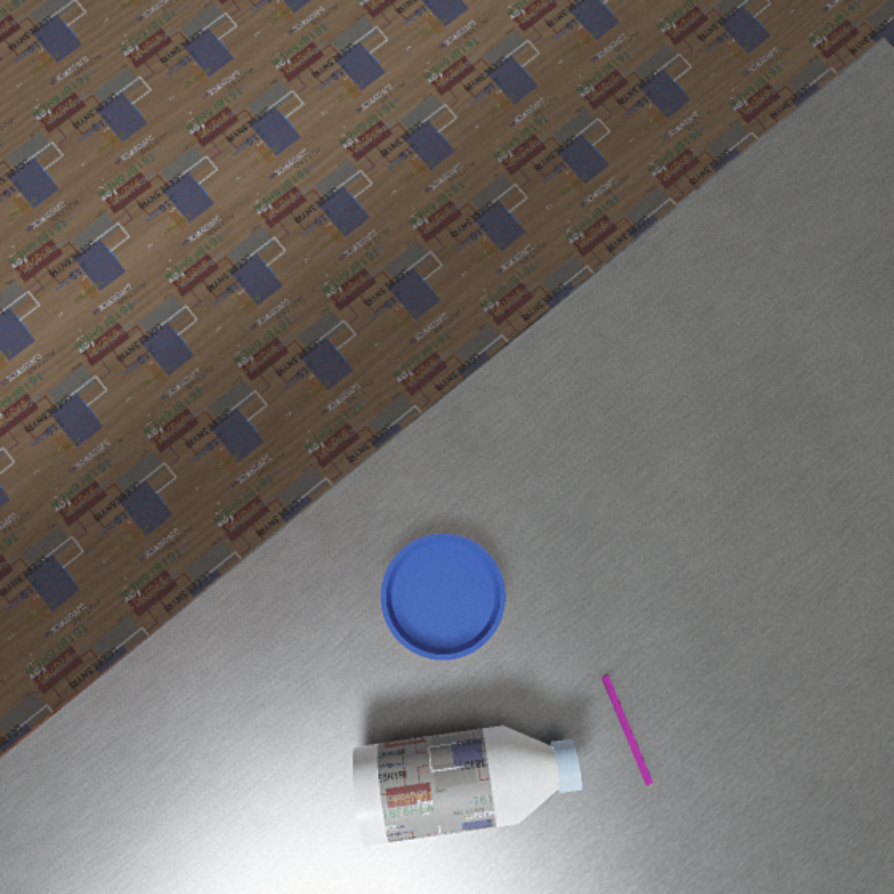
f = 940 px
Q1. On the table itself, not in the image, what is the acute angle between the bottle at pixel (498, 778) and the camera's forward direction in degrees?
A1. 79 deg

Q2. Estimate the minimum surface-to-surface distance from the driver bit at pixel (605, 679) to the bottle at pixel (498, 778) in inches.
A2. 1.5 inches

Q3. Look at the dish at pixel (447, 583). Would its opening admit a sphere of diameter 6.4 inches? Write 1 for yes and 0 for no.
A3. 0

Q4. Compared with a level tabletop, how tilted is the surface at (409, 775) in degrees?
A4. 27 deg

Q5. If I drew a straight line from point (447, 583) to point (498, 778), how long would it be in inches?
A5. 5.0 inches

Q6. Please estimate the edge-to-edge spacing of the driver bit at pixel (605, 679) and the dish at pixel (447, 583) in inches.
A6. 3.0 inches

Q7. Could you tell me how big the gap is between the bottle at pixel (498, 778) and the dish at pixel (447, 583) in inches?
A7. 1.8 inches

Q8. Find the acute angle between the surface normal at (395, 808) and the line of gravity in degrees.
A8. 8 deg

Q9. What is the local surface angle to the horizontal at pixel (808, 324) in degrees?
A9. 0 deg

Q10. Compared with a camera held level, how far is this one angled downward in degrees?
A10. 82 deg

